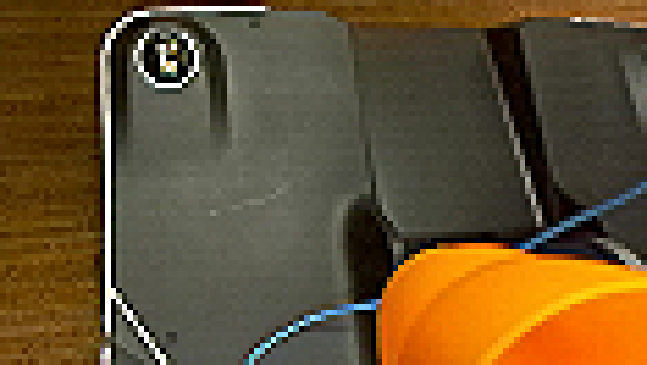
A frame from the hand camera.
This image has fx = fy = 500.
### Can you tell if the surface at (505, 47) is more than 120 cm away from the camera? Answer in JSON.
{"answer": false}

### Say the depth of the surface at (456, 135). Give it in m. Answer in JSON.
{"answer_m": 0.534}

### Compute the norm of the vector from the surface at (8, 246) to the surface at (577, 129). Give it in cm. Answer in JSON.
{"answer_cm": 61.9}

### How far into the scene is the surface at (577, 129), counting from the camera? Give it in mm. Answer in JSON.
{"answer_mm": 534}

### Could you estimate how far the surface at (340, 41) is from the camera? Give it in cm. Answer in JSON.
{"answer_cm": 49.0}

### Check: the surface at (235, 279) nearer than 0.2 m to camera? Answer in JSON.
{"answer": false}

